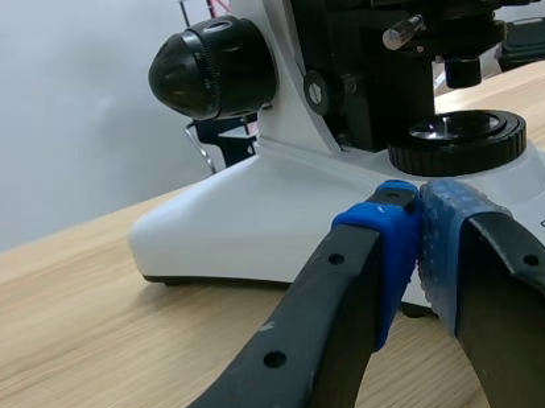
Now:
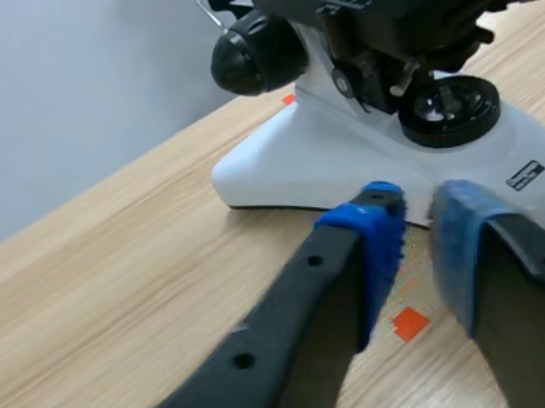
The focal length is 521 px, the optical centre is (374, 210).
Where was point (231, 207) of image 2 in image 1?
[147, 280]
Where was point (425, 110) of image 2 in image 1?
[424, 132]
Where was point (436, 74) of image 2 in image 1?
[437, 115]
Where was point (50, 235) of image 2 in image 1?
out of view
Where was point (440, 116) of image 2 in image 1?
[444, 137]
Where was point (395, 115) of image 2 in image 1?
[382, 152]
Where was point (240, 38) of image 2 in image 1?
[195, 38]
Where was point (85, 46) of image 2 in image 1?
[58, 158]
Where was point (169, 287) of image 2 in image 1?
[20, 376]
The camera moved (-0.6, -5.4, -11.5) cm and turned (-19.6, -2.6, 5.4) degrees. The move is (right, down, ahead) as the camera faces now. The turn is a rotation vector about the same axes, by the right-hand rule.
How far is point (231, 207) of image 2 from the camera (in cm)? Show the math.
In image 1: (147, 280)
Lens distortion: small
Without the rotation = (147, 280) rotated by (19.6, 2.6, -5.4) degrees = (172, 120)
Parallax in y = 120 - 207 = -87 px
Pixels from centre = 120 - 210 = -90 px
Depth = (focal length * move down - pixels from centre * move ahead) / parallax = (521 * (-5.4) - (-90) * (-11.5)) / (-87) = (-2813.4 - 1035) / (-87) = -3848.4 / (-87) = 44.2 cm
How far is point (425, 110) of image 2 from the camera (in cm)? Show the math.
In image 1: (424, 132)
Lens distortion: small
Without the rotation = (424, 132) rotated by (19.6, 2.6, -5.4) degrees = (438, -76)
Parallax in y = -76 - 110 = -186 px
Pixels from centre = -76 - 210 = -286 px
Depth = (focal length * move down - pixels from centre * move ahead) / parallax = (521 * (-5.4) - (-286) * (-11.5)) / (-186) = (-2813.4 - 3289) / (-186) = -6102.4 / (-186) = 32.8 cm
